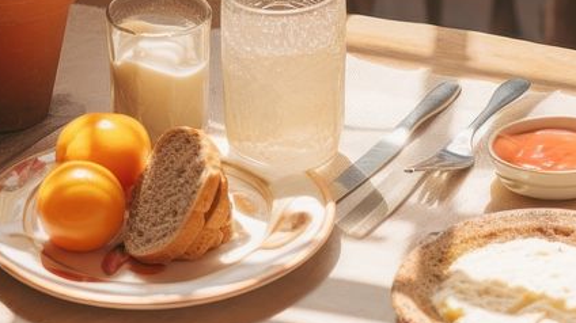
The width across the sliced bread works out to 0.06 meters.
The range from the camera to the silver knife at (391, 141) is 1.71 meters.
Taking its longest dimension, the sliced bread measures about 0.09 meters.
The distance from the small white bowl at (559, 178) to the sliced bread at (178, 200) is 0.25 meters.
